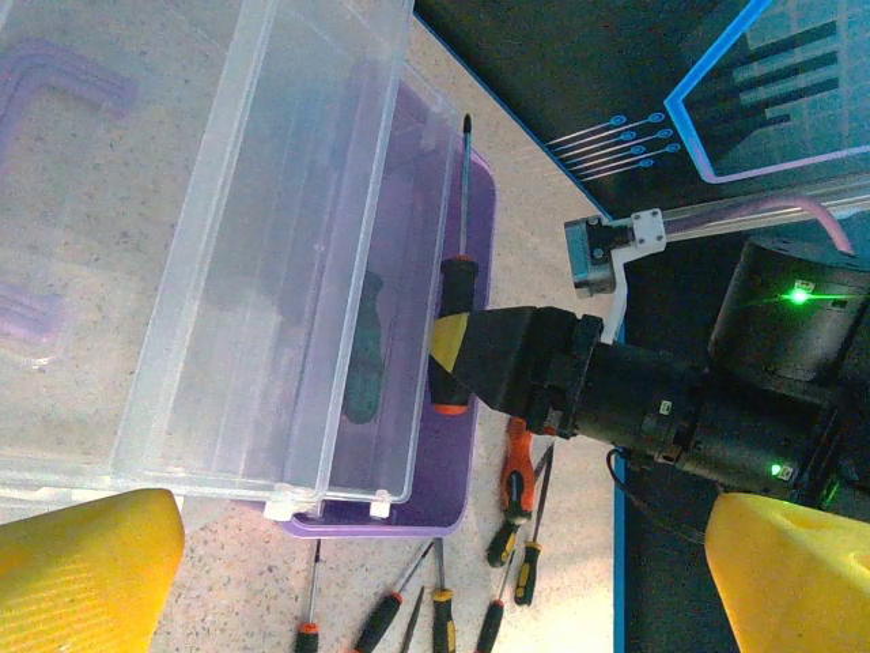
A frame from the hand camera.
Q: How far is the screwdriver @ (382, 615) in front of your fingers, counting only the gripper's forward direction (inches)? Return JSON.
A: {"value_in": 6.5}
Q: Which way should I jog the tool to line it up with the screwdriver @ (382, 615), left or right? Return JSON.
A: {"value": "left"}
